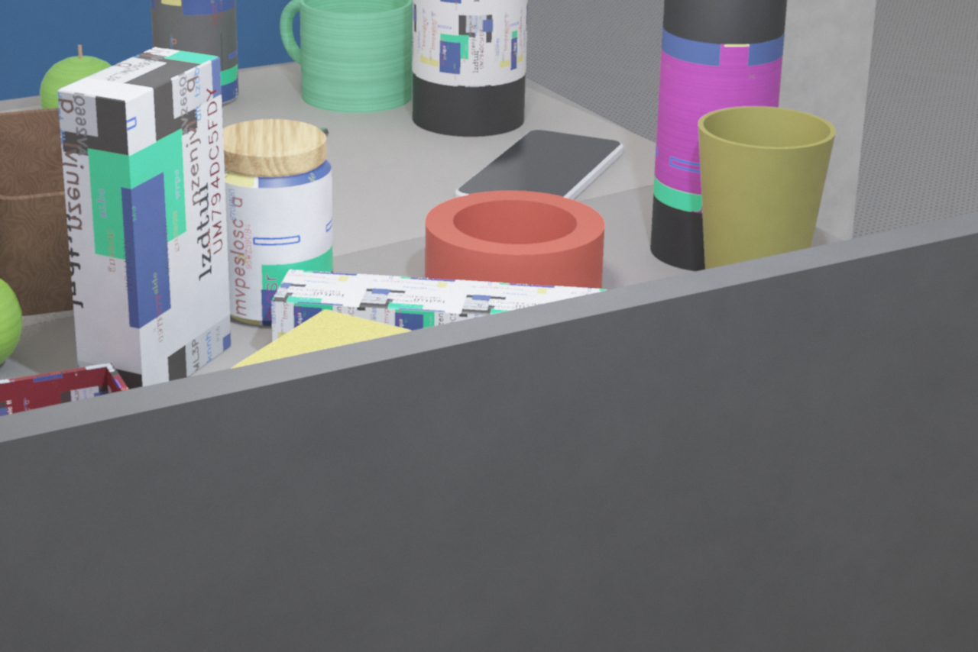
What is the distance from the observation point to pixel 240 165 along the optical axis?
43.43 inches

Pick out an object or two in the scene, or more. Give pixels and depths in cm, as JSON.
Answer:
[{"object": "phone", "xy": [545, 165], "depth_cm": 139.2}, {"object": "jar", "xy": [274, 210], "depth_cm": 110.8}]

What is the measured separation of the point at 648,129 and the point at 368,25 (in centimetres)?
213.7

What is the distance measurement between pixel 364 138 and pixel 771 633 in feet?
2.159

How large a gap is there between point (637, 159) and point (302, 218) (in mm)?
389

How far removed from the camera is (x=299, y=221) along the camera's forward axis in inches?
43.95

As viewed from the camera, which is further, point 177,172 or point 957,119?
point 957,119

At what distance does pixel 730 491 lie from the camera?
87.2 centimetres

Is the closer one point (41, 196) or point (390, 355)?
point (390, 355)

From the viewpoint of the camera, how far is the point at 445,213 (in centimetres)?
118.6

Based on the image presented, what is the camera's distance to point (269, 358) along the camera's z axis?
100.9cm

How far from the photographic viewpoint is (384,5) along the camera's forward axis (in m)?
1.570

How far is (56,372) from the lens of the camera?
1.023m

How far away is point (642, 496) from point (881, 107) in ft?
9.921

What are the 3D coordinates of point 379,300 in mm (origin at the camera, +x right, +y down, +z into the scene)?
(-62, -14, 1083)

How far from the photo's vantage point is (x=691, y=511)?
86.5 cm

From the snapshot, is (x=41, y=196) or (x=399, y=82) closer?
(x=41, y=196)

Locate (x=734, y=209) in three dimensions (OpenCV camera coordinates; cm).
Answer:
(14.5, -6.9, 114.0)
